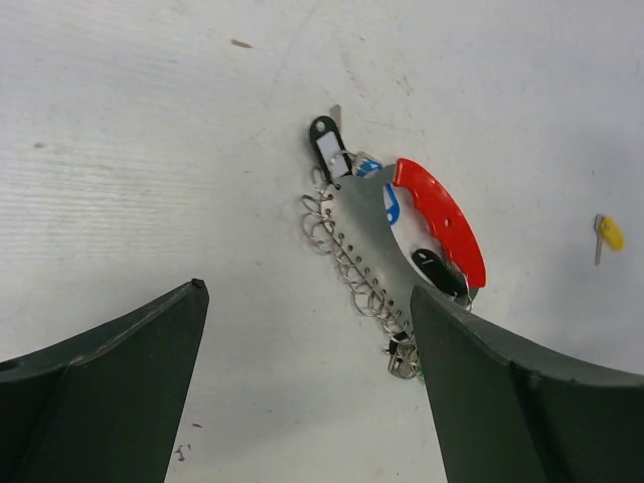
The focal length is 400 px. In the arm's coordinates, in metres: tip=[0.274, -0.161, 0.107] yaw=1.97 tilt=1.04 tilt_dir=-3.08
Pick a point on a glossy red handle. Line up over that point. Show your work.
Glossy red handle: at (450, 228)
Spot straight below the gripper: (233, 283)
Error right in the picture ≈ 0.151 m
Error up in the picture ≈ 0.038 m
Picture right, in the arm's axes = (cos(yaw), sin(yaw)) = (cos(1.97), sin(1.97)) = (-0.389, 0.921)
Picture up, in the arm's axes = (-sin(yaw), cos(yaw)) = (-0.921, -0.389)
Move = error right × picture right + error up × picture up = 0.151 × (-0.389, 0.921) + 0.038 × (-0.921, -0.389) = (-0.094, 0.124) m
Target = tip + move = (0.274, -0.161) + (-0.094, 0.124) = (0.180, -0.037) m
Length of the move = √((-0.094)² + 0.124²) = 0.156 m
Lined up to begin with (within 0.02 m)? 0.156 ≥ 0.02, so no
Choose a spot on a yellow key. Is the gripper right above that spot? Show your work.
Yellow key: at (609, 230)
Spot straight below the gripper: (233, 283)
Error right in the picture ≈ 0.399 m
Error up in the picture ≈ 0.053 m
Picture right, in the arm's axes = (cos(yaw), sin(yaw)) = (cos(1.97), sin(1.97)) = (-0.389, 0.921)
Picture up, in the arm's axes = (-sin(yaw), cos(yaw)) = (-0.921, -0.389)
Move = error right × picture right + error up × picture up = 0.399 × (-0.389, 0.921) + 0.053 × (-0.921, -0.389) = (-0.204, 0.347) m
Target = tip + move = (0.274, -0.161) + (-0.204, 0.347) = (0.070, 0.186) m
Length of the move = √((-0.204)² + 0.347²) = 0.403 m
Lined up (within 0.02 m)? 0.403 ≥ 0.02, so no
